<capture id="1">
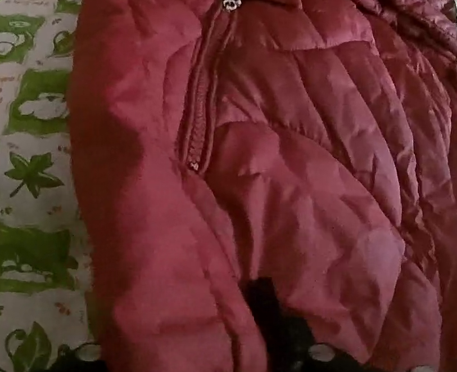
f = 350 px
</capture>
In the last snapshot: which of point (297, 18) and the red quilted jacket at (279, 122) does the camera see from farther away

point (297, 18)

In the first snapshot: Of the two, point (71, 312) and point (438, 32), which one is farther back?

point (438, 32)

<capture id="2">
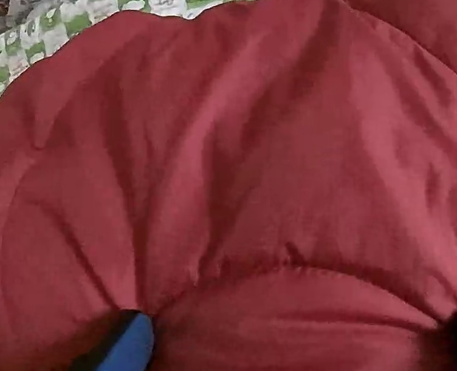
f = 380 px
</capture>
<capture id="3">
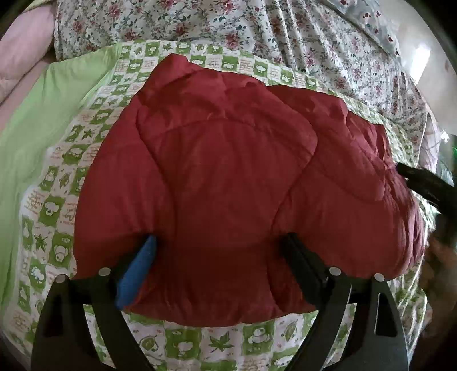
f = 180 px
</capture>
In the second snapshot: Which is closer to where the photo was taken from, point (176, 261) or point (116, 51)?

point (176, 261)

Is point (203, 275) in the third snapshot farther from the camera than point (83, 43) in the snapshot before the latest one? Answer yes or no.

no

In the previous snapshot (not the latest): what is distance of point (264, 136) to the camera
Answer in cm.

10.6 centimeters

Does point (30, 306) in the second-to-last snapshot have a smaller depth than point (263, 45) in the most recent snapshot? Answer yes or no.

yes

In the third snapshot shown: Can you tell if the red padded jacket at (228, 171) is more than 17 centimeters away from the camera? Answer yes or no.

no

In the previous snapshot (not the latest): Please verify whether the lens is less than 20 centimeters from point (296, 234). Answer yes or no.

yes

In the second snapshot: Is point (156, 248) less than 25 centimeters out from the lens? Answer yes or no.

yes

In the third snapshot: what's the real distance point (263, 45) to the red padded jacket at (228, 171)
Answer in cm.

43.3 centimeters

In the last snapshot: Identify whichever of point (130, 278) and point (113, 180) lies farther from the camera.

point (113, 180)

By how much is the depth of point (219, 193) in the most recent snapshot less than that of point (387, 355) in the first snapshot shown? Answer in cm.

4.1 centimeters

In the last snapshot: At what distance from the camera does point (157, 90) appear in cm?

15.1 centimeters

